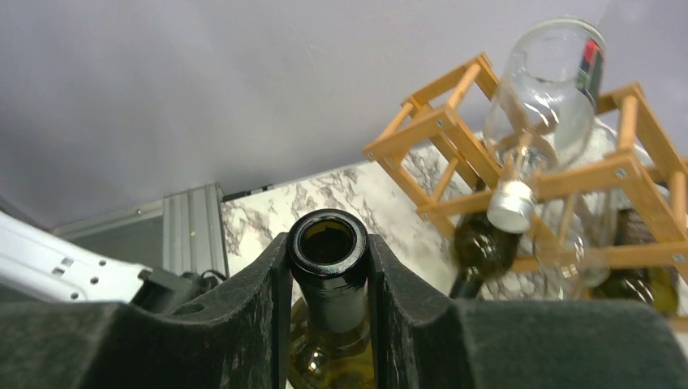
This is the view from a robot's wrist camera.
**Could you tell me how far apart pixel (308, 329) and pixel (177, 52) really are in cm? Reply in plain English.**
In the real scene, pixel (308, 329) and pixel (177, 52) are separated by 42.5 centimetres, point to point.

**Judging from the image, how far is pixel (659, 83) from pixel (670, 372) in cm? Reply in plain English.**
The real-world distance between pixel (659, 83) and pixel (670, 372) is approximately 76.5 centimetres.

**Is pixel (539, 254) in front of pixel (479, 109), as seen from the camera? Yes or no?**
Yes.

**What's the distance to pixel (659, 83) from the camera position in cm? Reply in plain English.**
From where the picture was taken, pixel (659, 83) is about 57.9 centimetres away.

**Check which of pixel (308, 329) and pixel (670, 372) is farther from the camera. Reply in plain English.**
Ranking pixel (308, 329) and pixel (670, 372) by depth, the farther comes out as pixel (308, 329).

